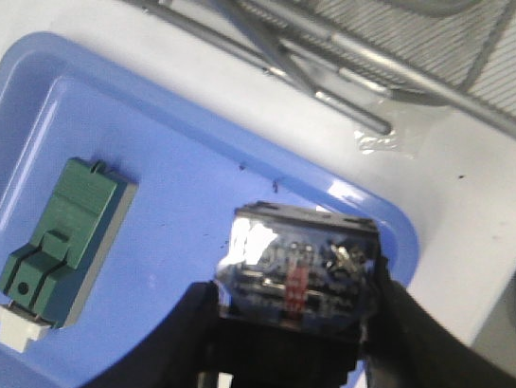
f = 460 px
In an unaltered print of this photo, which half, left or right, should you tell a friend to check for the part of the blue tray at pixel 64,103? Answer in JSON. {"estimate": "left"}
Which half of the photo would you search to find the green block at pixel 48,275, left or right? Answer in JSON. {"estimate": "left"}
